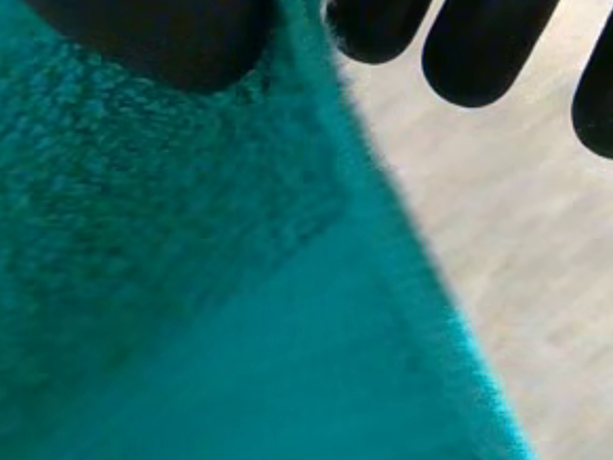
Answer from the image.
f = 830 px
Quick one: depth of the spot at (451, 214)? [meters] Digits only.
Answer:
0.567
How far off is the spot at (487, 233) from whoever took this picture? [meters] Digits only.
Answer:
0.563
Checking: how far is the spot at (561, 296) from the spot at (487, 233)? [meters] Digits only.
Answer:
0.064
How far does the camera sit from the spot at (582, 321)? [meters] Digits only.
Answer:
0.551
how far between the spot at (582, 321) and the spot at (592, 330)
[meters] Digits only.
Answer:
0.009
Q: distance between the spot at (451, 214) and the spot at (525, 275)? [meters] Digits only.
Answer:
0.064
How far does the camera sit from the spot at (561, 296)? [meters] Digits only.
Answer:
0.554
